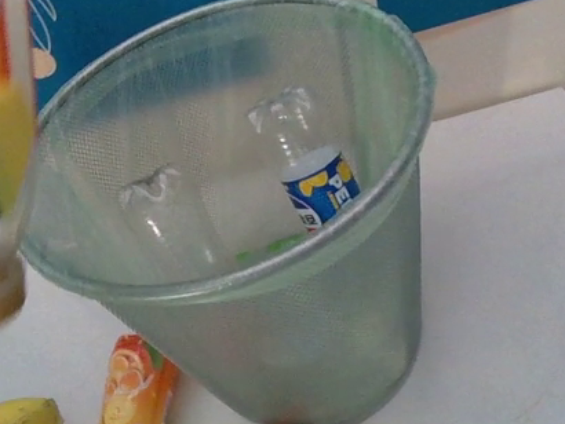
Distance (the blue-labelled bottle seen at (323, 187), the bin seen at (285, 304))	6 inches.
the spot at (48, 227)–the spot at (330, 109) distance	9 inches.
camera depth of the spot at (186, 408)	20 inches.
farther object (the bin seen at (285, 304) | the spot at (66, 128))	The spot at (66, 128).
